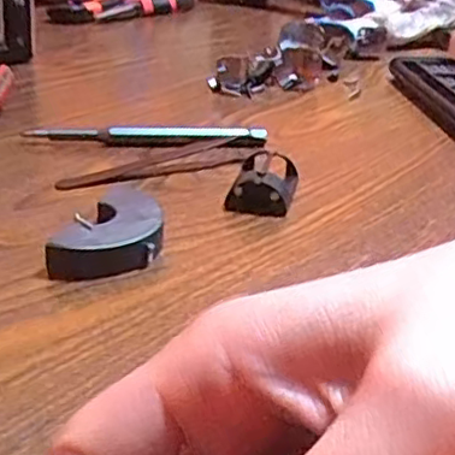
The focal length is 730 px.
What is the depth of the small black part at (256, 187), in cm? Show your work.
Edges: (228, 190), (296, 190)
Actual span ≈ 3.4 cm
Span in pixels = 296 − 228 = 68 px
Distance from the camera = focal length × actual span ÷ span in pixels = 730 × 3.4 ÷ 68 = 36.5 cm
